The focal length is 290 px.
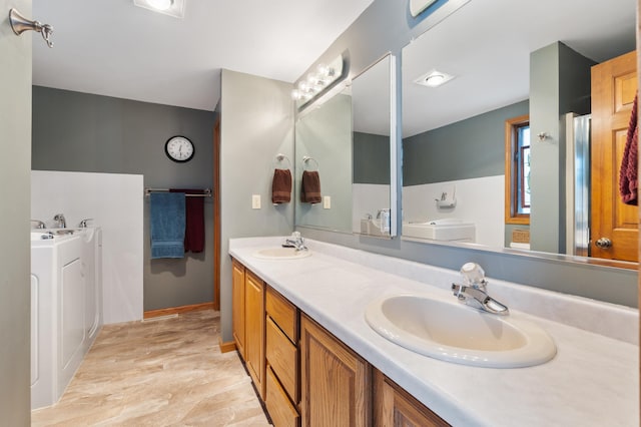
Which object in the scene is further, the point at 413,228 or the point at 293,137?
the point at 293,137

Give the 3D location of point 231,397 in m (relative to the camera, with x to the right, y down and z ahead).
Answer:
(-0.53, 1.10, 1.71)

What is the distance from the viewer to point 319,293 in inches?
42.9

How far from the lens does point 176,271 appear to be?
312 centimetres

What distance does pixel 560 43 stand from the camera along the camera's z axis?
2.67ft

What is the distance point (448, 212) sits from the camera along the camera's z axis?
3.85ft

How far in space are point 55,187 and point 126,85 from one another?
116 centimetres

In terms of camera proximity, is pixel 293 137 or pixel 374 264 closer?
pixel 374 264

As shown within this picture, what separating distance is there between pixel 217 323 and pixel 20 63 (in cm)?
254

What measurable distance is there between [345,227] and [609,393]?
141 cm

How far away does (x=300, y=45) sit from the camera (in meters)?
1.97

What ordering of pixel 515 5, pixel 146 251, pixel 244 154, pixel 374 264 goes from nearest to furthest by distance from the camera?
pixel 515 5 → pixel 374 264 → pixel 244 154 → pixel 146 251

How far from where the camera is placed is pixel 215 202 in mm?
3236

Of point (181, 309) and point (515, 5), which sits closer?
point (515, 5)

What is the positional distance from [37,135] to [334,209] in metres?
2.83

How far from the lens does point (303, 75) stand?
7.76 feet

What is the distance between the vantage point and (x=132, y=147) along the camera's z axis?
2.93m

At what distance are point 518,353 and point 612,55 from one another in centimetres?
76

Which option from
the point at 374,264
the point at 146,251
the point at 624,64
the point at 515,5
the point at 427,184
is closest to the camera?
the point at 624,64

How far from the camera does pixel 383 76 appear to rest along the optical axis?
1468 millimetres

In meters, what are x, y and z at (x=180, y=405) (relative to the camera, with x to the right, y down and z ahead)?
(-0.80, 1.10, 1.64)

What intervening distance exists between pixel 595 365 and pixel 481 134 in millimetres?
750

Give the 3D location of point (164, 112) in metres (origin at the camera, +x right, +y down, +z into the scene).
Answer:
(-1.66, -1.07, 3.06)
